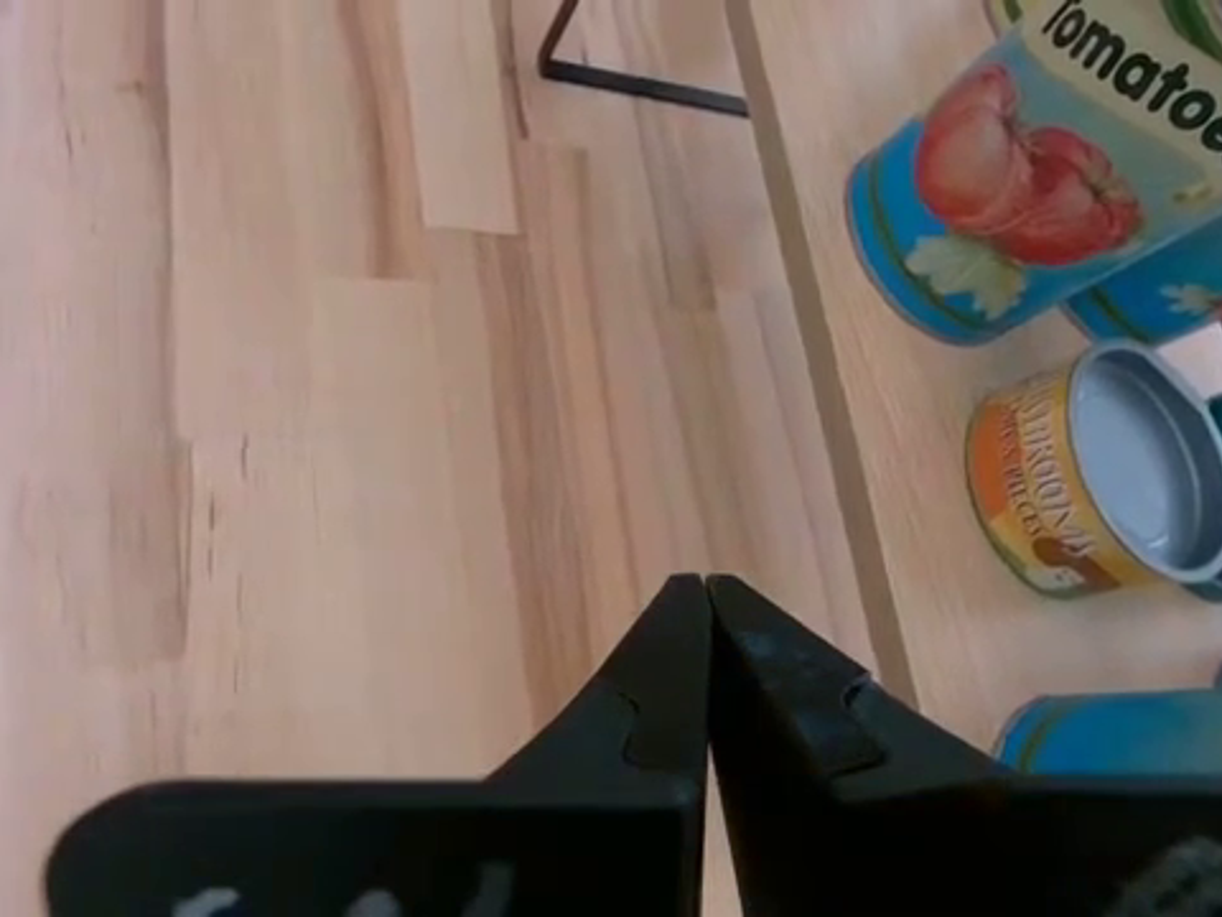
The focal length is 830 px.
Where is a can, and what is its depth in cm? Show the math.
Pixel: (1101, 469)
Edges: (1049, 372), (1149, 584)
Size in pixels = sqrt((1149 - 1049)^2 + (584 - 372)^2) = 234 px
Real size: about 5.7 cm
Depth = focal length * real size / size in pixels = 830 * 5.7 / 234 = 20.2 cm
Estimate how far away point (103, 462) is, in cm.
26.5
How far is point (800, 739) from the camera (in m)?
0.065
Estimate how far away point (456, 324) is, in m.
0.336
